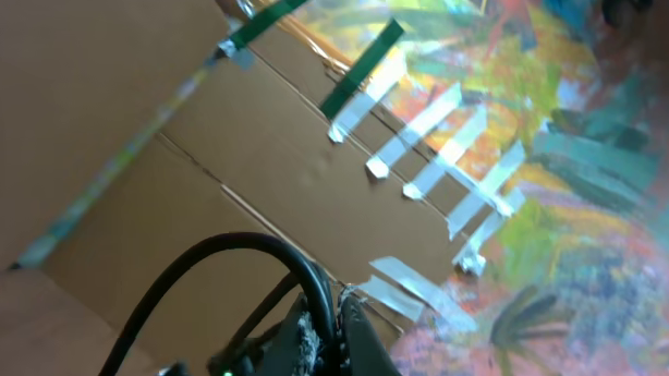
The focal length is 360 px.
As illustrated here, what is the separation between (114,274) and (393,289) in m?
0.701

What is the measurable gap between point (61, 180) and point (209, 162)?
30.5cm

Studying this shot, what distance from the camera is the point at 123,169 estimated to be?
87.7 cm

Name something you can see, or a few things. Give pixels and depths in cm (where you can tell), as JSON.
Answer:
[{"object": "black cable", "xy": [235, 245]}, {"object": "taped cardboard wall", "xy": [203, 131], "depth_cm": 89.3}]

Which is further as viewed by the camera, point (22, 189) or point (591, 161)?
point (591, 161)

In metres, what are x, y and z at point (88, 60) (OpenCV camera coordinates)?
(-0.403, -0.210, 0.574)

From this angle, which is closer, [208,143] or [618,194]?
[208,143]

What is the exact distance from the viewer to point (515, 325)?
94.2 centimetres

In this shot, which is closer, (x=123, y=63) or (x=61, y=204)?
(x=123, y=63)

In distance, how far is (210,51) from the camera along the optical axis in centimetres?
87.2

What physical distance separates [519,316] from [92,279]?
1101 millimetres

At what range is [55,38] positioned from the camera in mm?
501

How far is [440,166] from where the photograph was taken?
0.936 metres

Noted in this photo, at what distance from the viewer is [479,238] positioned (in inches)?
37.01

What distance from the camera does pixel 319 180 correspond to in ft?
2.991

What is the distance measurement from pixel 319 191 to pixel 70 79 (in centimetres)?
55.2

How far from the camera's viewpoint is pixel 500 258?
943 millimetres

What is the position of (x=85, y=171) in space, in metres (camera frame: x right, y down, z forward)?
(-0.558, -0.037, 0.787)
